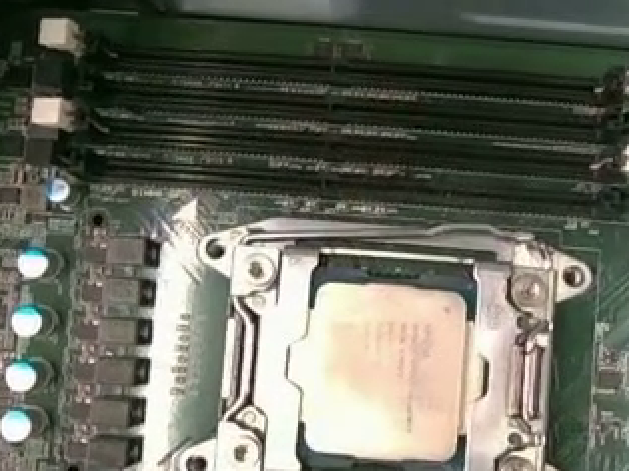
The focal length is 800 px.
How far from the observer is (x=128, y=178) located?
0.704 ft

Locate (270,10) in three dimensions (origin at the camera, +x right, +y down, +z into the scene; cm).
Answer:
(-1.1, -6.0, 21.8)

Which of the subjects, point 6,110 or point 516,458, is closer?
point 516,458

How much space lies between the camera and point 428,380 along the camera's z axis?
7.65 inches

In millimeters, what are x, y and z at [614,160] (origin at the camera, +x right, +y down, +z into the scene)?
(75, -19, 195)

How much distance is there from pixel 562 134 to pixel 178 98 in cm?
10.1

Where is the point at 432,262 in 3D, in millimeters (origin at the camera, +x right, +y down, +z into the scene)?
(31, 7, 203)

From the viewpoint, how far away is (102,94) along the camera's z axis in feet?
0.70

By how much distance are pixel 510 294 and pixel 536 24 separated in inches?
2.80

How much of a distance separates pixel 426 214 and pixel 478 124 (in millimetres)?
27

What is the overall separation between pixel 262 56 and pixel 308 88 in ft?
0.05

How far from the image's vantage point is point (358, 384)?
0.20m

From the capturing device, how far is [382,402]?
0.639 feet

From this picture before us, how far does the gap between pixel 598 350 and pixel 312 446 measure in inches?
3.06

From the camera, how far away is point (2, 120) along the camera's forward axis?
8.73 inches

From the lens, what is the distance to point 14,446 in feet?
0.69

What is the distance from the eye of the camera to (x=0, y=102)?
22.3 cm

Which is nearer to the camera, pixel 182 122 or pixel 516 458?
pixel 516 458

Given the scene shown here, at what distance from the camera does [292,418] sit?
7.76 inches

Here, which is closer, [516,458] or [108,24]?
[516,458]

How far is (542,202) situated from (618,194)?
0.02 metres
